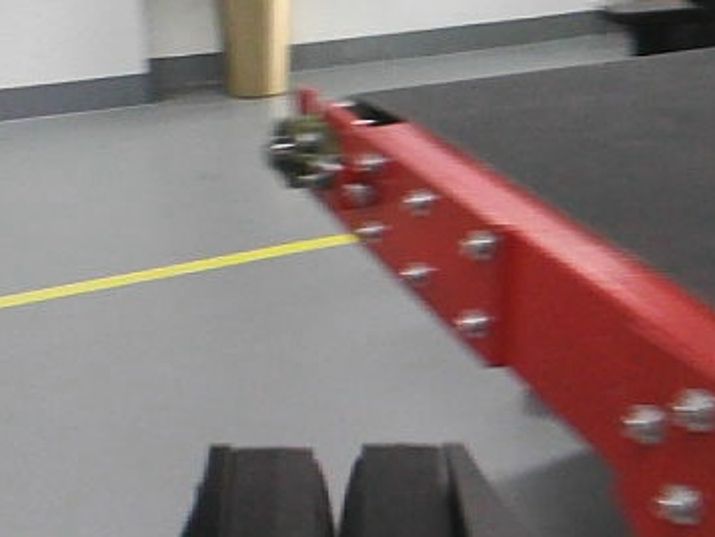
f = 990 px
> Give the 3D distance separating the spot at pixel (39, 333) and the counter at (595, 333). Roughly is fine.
1.7 meters
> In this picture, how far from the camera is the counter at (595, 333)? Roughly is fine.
0.5 meters
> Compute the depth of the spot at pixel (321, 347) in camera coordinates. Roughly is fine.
2.0 meters
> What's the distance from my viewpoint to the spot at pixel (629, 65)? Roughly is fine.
1.0 meters
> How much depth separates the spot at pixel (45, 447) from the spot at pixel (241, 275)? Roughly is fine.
0.6 meters
